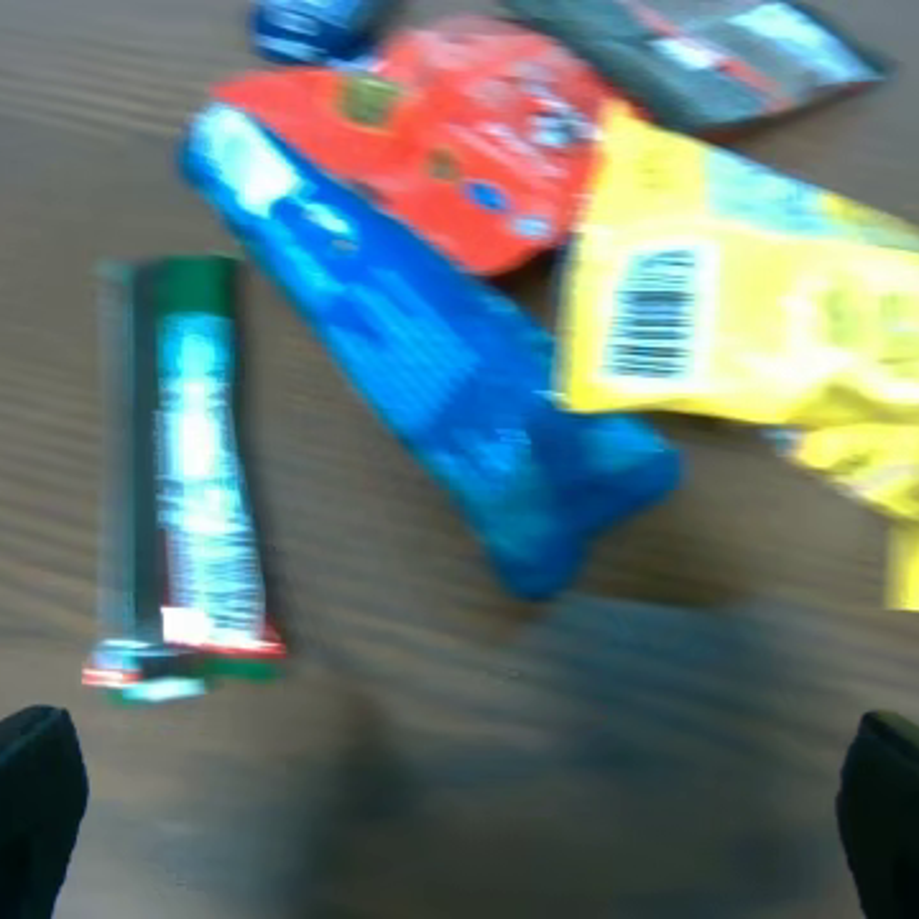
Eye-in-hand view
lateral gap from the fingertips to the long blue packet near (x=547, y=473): right: 2.2 centimetres
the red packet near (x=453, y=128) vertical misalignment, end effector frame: up: 5.4 centimetres
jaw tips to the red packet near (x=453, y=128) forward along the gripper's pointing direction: 18.0 centimetres
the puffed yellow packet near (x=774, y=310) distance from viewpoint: 19.3 centimetres
